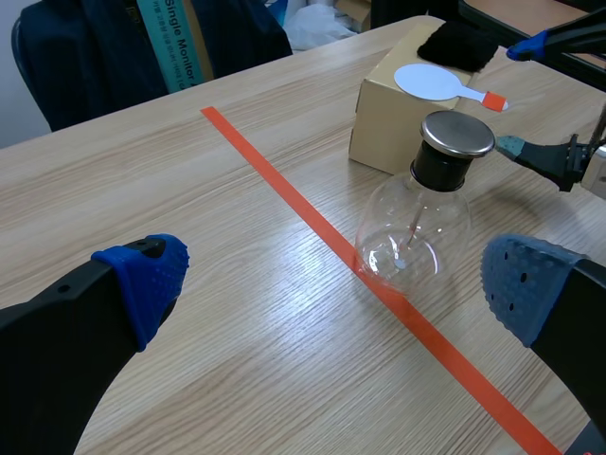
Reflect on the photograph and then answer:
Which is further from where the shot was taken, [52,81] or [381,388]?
[52,81]

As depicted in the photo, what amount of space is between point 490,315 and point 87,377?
33.0cm

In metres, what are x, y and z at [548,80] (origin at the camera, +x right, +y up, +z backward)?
(0.380, 0.244, -0.577)

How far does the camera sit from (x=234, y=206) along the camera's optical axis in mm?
396

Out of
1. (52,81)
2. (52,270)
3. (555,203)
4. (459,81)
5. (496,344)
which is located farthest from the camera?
(52,81)

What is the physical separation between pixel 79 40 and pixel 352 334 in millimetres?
534

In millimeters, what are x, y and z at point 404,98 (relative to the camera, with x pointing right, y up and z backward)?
(98, 137, -370)

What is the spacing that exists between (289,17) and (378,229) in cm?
215.3

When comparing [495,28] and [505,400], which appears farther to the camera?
[495,28]

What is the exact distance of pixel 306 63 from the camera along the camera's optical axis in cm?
58.6

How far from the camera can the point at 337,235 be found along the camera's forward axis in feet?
1.237

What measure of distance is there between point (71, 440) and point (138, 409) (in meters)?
0.230

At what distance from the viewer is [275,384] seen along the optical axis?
286 millimetres

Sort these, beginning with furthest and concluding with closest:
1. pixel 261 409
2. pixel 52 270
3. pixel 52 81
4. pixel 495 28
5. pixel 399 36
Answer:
pixel 495 28, pixel 399 36, pixel 52 81, pixel 52 270, pixel 261 409

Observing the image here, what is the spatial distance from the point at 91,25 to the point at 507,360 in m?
0.633

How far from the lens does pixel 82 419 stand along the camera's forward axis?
0.249ft

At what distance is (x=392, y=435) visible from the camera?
0.266 metres

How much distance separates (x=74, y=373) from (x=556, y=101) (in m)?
0.662

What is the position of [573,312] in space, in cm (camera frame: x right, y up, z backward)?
(5.8, -1.7, -8.0)

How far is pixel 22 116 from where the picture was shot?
1048mm

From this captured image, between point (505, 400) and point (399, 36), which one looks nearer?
point (505, 400)

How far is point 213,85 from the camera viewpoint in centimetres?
53.5

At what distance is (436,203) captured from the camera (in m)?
0.277
